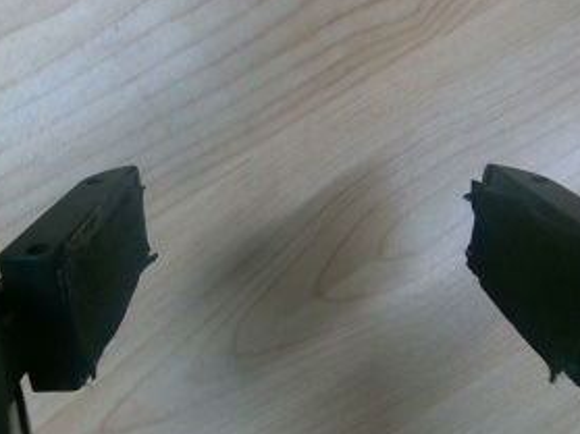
Q: Looking at this photo, what's the depth of the surface at 15,314? Answer in a sentence.
A: The camera is separated from the surface at 15,314 by 0.070 m.
Q: If I'm looking through this camera, how far away is the surface at 377,217? Answer in a sentence.
A: The picture puts the surface at 377,217 at a depth of 0.134 m.
Q: Give the depth of the surface at 408,318 relative to the camera. Answer in a sentence.
A: Looking through the camera, the surface at 408,318 is about 0.136 m away.
Q: Distance of the surface at 377,217 relative to the surface at 400,418? Answer in a sentence.
A: The distance from the surface at 400,418 to the surface at 377,217 is 0.061 m.
Q: Would the surface at 109,15 be more than 0.2 m from the camera in this shot? Answer yes or no.
A: no
Q: What's the depth of the surface at 435,248 in this frame? Answer in a sentence.
A: The camera is separated from the surface at 435,248 by 0.135 m.
